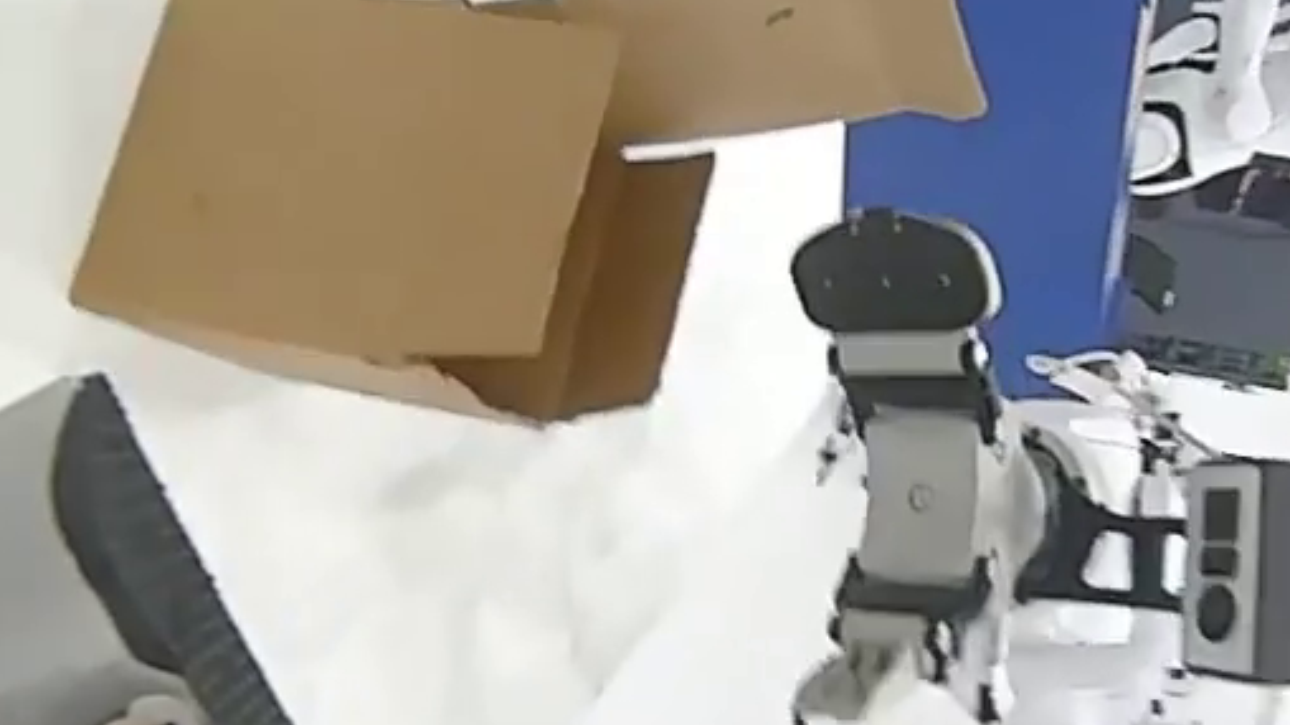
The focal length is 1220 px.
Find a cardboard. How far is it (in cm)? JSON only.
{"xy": [391, 196], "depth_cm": 25.4}
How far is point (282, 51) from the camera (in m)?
0.27
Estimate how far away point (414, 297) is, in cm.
24.9
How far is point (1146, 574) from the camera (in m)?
0.42
